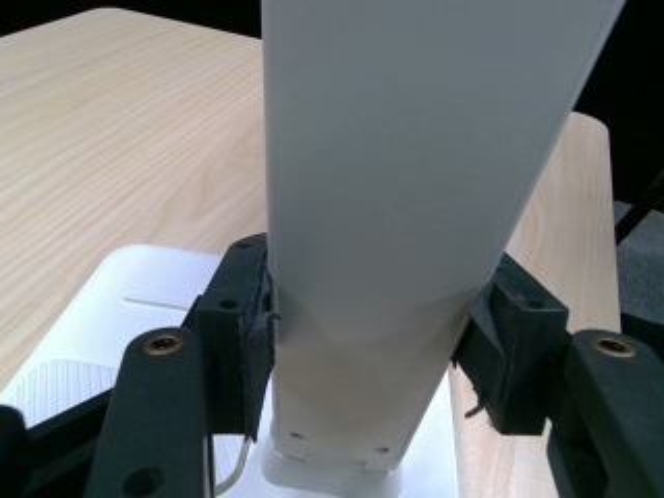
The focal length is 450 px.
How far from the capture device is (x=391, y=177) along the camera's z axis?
0.231 ft

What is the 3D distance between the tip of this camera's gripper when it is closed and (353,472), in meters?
0.09

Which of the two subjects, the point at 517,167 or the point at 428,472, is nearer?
the point at 517,167

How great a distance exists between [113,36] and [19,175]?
0.902 feet

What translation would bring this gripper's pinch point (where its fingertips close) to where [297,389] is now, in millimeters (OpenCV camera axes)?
(-16, 28, 2)

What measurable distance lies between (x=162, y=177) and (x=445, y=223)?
0.27m

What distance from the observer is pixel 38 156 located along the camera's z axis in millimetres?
311

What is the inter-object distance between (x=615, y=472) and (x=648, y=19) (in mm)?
1084

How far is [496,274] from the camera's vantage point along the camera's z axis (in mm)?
87

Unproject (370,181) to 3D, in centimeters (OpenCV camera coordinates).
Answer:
(0.6, -1.1, 7.1)

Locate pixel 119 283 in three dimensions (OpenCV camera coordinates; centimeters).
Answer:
(-11.0, 1.8, 23.1)

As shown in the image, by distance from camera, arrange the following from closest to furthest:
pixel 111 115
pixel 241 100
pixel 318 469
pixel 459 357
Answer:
pixel 459 357 → pixel 318 469 → pixel 111 115 → pixel 241 100

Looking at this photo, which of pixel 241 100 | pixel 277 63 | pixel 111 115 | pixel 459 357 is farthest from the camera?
pixel 241 100

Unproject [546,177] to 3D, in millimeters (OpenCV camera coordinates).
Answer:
(160, -53, 337)

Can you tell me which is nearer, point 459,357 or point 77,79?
point 459,357

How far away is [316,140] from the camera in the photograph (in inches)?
2.66

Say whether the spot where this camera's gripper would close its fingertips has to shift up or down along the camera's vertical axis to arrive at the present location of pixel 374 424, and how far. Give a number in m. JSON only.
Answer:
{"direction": "down", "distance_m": 0.042}

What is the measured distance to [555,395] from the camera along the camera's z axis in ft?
0.25

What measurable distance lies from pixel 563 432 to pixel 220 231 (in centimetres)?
22.4

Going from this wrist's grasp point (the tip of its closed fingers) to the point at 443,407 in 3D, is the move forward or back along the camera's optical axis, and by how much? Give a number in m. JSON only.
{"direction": "forward", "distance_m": 0.079}

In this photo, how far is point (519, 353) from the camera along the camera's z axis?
0.07m

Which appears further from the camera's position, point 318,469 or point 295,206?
point 318,469

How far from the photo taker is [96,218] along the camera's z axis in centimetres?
26.7

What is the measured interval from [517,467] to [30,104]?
425 mm

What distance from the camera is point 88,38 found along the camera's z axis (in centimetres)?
48.0

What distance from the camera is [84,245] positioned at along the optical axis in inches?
9.84

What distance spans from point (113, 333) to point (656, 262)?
56.06 inches
